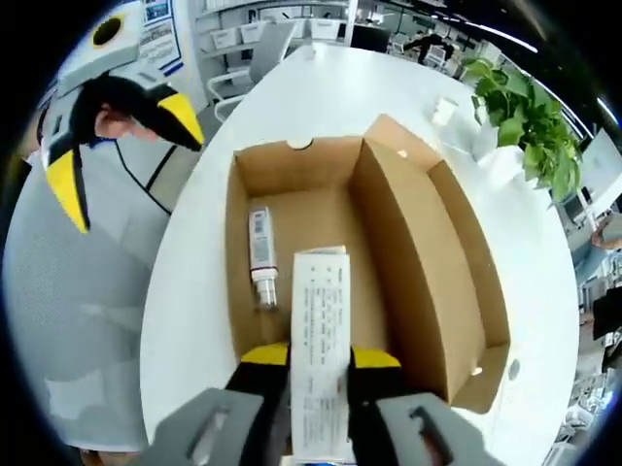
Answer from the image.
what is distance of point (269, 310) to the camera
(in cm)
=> 21.3 centimetres.
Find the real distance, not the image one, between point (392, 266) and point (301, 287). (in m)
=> Approximately 0.137 metres.
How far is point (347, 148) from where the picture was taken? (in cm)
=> About 21.9 centimetres from the camera.
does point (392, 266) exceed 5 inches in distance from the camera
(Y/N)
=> Y
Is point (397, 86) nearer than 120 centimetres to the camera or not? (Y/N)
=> Y
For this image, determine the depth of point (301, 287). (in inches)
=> Looks like 3.7 inches.
